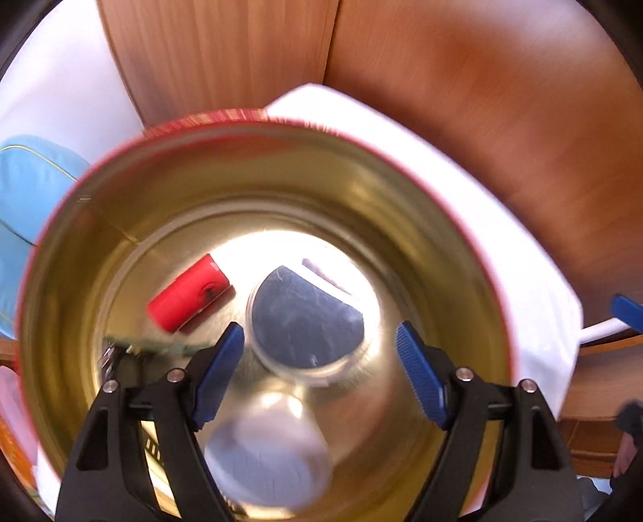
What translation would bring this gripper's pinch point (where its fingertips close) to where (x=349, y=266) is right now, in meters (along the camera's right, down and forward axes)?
(0.020, -0.033, 0.033)

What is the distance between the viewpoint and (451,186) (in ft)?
0.681

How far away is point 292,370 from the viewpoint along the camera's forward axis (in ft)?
0.436

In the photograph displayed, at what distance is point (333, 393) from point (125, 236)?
0.569 feet

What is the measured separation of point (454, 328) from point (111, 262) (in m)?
0.232

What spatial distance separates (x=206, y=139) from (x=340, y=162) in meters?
0.074

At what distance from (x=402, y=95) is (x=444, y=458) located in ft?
1.019

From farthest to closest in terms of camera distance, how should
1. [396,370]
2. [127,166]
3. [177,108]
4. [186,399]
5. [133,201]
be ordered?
1. [177,108]
2. [396,370]
3. [133,201]
4. [127,166]
5. [186,399]

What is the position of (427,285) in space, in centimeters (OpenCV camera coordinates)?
(6.9, 1.4, 14.7)

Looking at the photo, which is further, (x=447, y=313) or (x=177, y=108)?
(x=177, y=108)

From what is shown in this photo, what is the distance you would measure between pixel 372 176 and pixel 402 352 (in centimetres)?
8.8

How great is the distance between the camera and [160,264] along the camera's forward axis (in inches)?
5.90

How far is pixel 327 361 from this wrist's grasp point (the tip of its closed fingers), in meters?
0.023

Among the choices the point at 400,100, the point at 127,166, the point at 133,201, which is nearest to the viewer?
the point at 127,166

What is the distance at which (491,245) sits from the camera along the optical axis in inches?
7.63

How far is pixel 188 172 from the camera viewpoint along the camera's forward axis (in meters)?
0.128

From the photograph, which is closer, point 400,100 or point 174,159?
point 174,159

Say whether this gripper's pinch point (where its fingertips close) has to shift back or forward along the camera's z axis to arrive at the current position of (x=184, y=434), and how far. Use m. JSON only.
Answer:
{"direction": "back", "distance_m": 0.084}

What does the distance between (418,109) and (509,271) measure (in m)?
0.203

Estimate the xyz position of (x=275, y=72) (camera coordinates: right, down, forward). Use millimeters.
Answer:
(-59, -257, 255)

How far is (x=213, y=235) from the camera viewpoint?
162mm

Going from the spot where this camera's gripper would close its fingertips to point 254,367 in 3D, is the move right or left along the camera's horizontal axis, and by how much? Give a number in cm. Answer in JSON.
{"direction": "left", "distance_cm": 3.9}

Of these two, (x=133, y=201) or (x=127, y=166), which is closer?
(x=127, y=166)

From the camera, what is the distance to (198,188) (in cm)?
14.5

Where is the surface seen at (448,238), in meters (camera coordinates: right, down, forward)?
(0.065, -0.013, 0.112)

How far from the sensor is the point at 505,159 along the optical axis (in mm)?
205

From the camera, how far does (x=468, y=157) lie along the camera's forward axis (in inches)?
9.39
